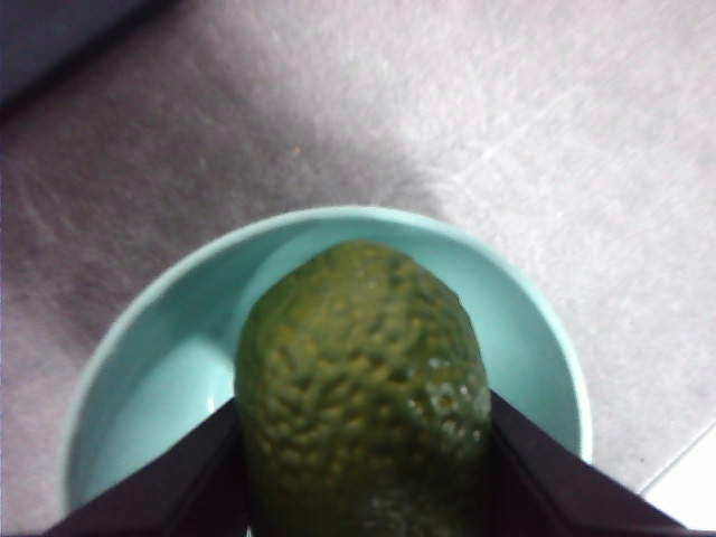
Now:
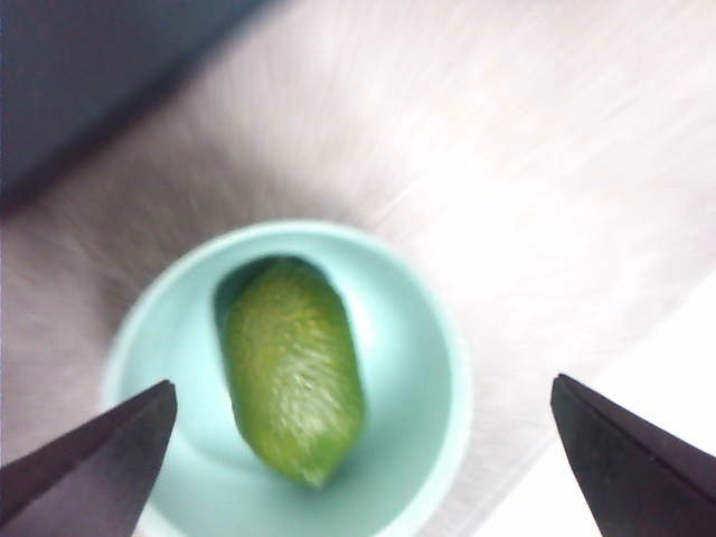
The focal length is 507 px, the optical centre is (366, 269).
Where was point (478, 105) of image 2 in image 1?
[596, 34]
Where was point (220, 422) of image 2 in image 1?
hidden
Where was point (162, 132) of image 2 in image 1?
[158, 58]
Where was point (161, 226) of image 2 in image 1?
[157, 193]
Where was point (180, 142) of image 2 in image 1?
[183, 73]
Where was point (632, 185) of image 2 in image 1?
out of view
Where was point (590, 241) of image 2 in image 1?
out of view
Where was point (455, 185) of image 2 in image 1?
[557, 146]
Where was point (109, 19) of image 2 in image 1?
out of view
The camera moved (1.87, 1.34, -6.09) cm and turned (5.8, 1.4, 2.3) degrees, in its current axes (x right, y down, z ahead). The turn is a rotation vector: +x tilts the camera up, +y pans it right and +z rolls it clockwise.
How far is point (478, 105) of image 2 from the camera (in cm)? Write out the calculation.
Match in image 1: (596, 34)
Lens distortion: small
Without the rotation = (596, 34) rotated by (-5.8, -1.4, -2.3) degrees = (564, 88)
Disparity in x = 564 - 478 = 86 px
Pixels from centre = 564 - 366 = 198 px
Depth = (focal length · move right - pixels from centre · move ahead) / disparity = (507 · 1.87 - 198 · (-6.09)) / 86 = (948.09 - (-1205.82)) / 86 = 2153.91 / 86 = 25.0 cm
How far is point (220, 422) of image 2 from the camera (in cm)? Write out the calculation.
Match in image 1: hidden, so can't triangulate
Estimated depth ≈ 22.3 cm
